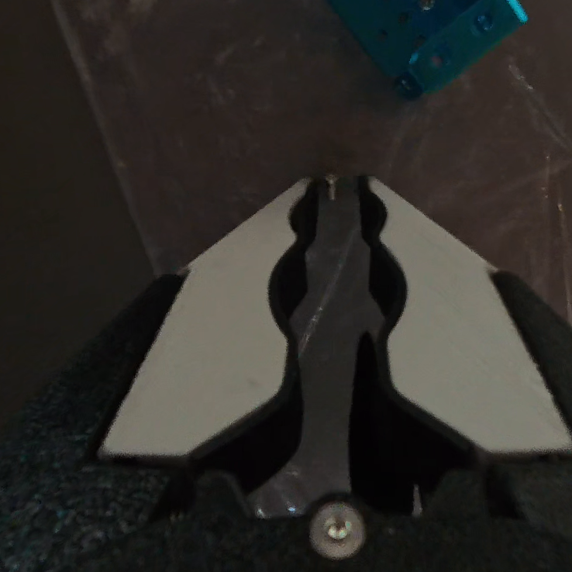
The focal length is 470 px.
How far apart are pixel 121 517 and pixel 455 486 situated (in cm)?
4.1

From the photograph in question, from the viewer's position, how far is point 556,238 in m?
0.148

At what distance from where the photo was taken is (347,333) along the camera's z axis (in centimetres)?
16.8

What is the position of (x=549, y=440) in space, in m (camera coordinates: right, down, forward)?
(0.036, 0.021, 0.063)

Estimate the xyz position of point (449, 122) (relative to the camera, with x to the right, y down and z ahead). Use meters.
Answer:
(0.053, -0.053, 0.140)

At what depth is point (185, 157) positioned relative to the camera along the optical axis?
154 millimetres

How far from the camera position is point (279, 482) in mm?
190

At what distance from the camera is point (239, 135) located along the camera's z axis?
0.491 feet

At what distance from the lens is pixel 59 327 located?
17.9cm

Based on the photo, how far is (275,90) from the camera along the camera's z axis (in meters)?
0.144

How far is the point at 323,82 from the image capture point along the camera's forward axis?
141mm

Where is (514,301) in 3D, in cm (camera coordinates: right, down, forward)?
(4.3, 0.2, 8.4)

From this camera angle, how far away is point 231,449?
2.78 inches
